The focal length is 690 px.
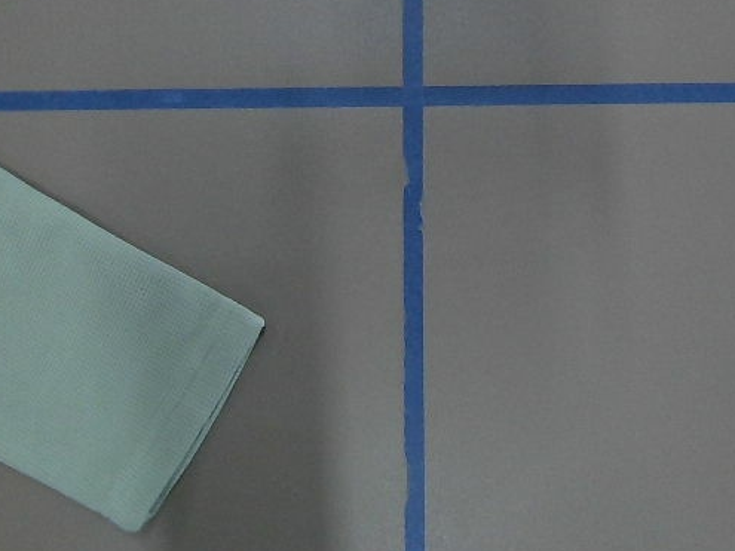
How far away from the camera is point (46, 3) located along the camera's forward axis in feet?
1.16

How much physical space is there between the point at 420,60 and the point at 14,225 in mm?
221

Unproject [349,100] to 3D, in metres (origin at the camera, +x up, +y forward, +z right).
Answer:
(0.088, 0.345, -0.009)

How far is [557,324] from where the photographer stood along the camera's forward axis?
340mm

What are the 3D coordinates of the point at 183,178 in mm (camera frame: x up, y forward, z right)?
(49, 352, -92)

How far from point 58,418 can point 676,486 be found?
31.3 cm

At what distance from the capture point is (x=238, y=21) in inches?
13.70

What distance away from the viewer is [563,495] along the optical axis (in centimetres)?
34.2

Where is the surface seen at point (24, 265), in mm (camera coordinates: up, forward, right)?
(5, 358, -173)

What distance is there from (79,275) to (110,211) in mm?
36

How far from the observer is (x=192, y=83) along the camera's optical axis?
35.0 cm

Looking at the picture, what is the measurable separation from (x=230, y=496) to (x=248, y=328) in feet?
0.28

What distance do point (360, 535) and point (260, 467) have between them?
2.39 inches

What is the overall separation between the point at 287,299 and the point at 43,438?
0.14 meters

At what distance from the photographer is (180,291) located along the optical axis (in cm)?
35.3

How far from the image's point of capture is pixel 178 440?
35.5 centimetres

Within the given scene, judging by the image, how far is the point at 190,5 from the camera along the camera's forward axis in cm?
34.9

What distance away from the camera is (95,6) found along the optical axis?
0.35m
